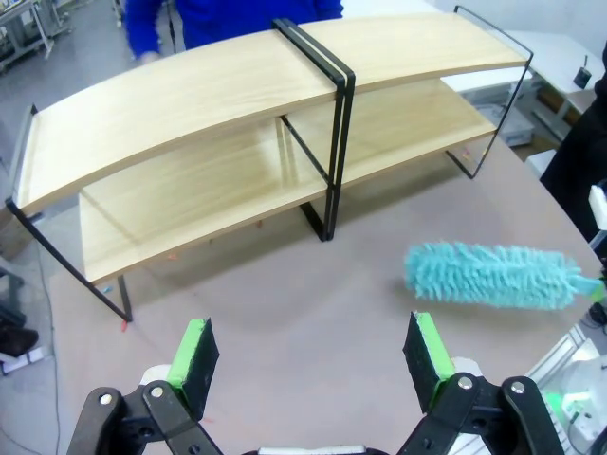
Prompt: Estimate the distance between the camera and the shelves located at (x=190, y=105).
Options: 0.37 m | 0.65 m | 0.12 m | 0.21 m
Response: 0.37 m

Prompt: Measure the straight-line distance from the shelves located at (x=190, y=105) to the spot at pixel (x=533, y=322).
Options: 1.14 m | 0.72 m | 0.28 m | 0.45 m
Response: 0.72 m

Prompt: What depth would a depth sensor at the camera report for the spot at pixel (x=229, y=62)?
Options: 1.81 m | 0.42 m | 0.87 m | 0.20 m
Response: 0.42 m

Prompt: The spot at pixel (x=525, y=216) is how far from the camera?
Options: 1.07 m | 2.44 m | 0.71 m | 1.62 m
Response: 0.71 m

